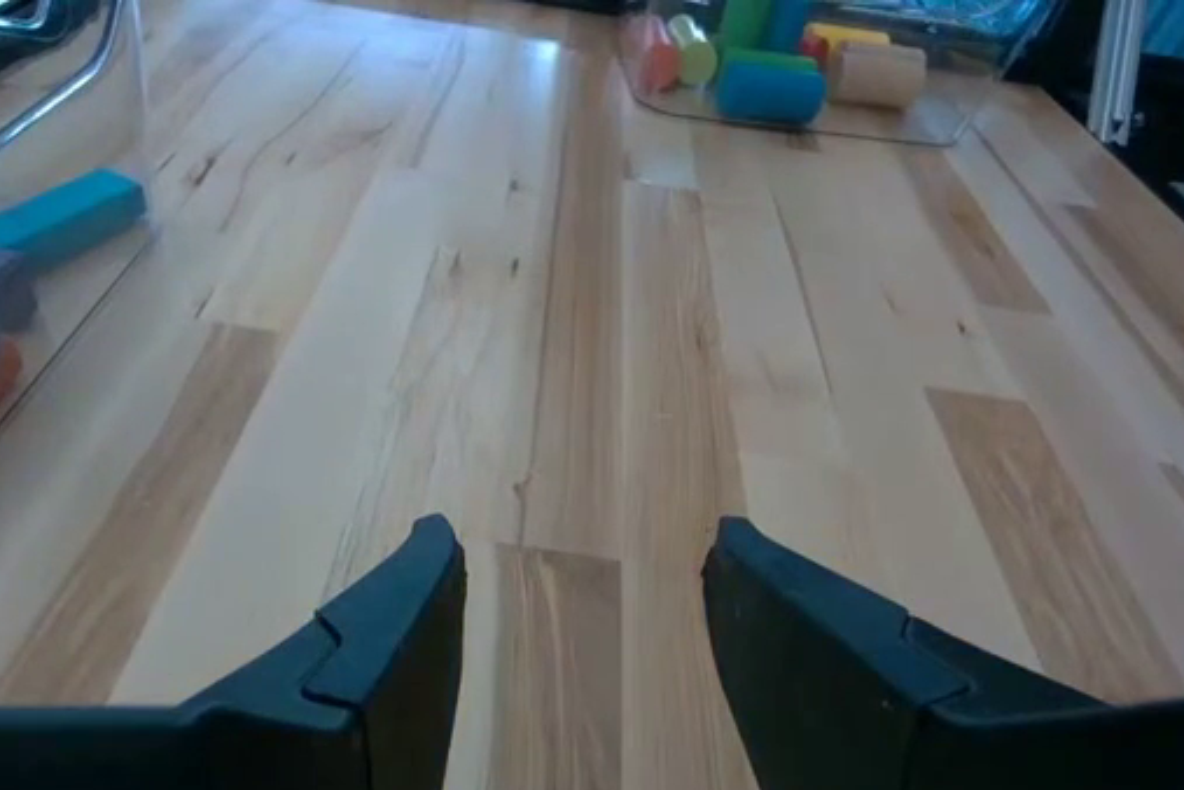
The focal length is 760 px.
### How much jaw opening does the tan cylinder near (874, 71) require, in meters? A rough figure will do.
Close to 0.04 m.

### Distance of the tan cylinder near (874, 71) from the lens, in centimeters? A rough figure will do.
I'd estimate 51 cm.

